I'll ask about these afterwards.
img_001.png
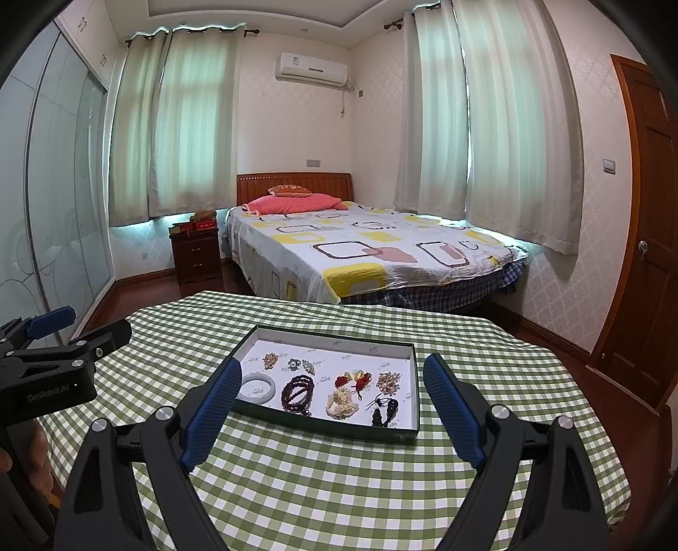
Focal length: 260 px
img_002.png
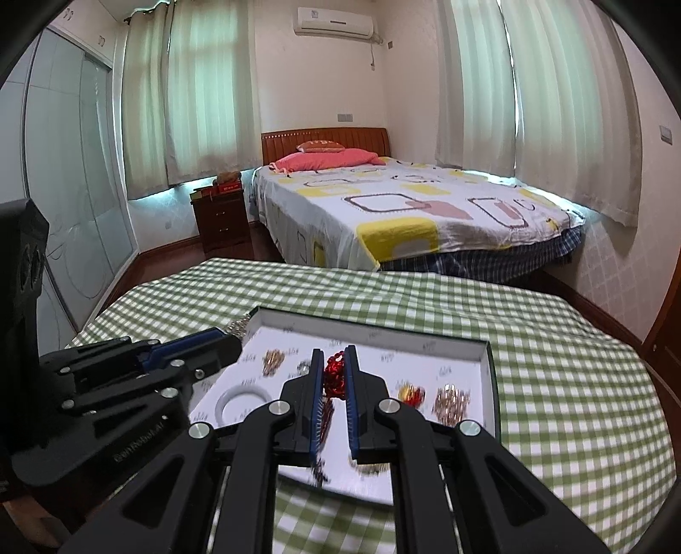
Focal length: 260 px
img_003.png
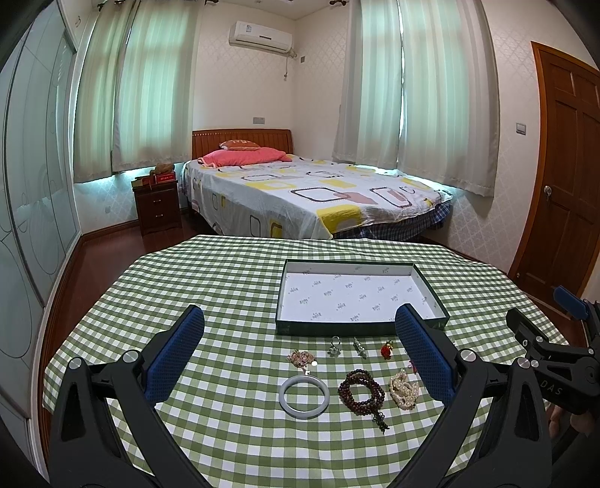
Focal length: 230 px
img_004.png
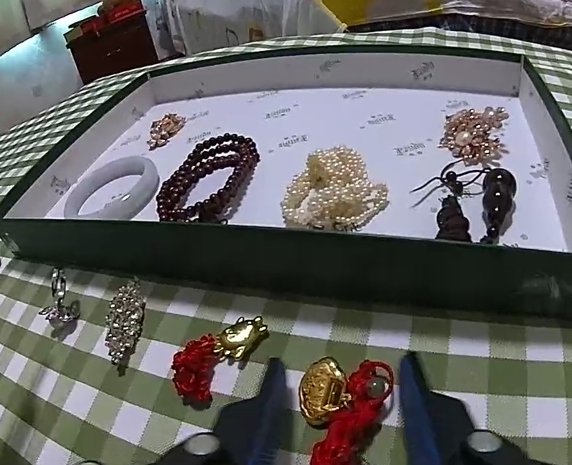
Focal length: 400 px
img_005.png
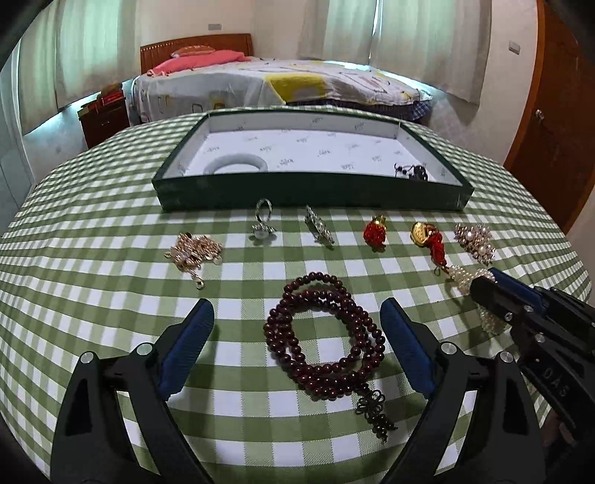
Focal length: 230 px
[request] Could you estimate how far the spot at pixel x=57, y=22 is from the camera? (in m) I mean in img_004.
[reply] 1.85 m.
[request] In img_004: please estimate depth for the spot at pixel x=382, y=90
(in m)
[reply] 0.28 m.
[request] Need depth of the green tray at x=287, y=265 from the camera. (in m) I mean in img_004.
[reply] 0.14 m.
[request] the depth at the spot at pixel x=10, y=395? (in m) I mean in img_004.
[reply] 0.14 m.
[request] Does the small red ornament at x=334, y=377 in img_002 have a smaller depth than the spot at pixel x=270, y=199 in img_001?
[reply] Yes.
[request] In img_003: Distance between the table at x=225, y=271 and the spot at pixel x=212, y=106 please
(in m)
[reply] 2.44 m.
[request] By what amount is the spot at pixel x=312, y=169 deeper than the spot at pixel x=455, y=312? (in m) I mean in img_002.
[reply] 1.50 m.
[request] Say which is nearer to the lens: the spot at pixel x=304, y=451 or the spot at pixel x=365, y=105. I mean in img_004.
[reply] The spot at pixel x=304, y=451.
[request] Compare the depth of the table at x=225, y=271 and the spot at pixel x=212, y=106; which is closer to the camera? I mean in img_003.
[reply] The table at x=225, y=271.
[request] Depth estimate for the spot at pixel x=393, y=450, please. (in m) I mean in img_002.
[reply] 0.06 m.
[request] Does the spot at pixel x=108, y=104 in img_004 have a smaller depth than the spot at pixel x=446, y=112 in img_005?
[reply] Yes.
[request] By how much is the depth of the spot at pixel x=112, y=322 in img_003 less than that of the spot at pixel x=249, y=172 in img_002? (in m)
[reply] 1.81 m.
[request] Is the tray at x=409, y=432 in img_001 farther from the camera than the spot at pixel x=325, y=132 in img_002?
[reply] No.
